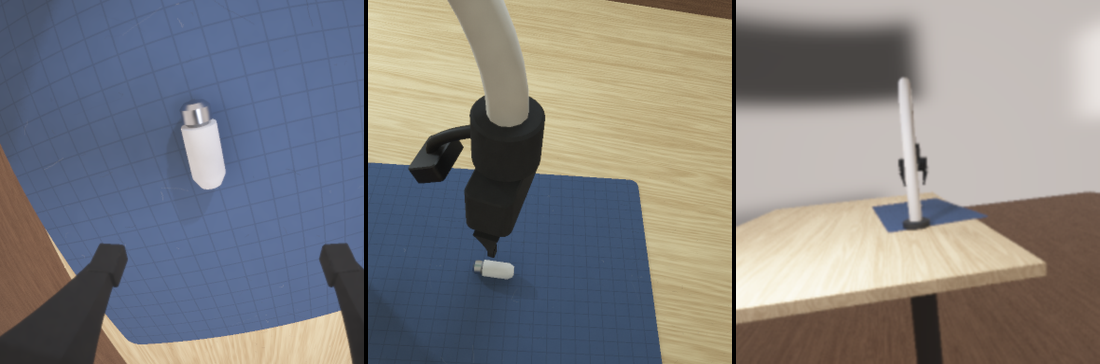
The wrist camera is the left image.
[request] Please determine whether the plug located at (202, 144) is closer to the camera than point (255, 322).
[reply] Yes
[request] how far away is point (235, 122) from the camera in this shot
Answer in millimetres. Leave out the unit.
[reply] 181
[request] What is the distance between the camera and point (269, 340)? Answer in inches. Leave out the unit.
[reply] 11.4
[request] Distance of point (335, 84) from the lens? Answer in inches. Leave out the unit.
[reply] 6.3
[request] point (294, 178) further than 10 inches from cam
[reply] No
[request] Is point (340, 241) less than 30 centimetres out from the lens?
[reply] Yes
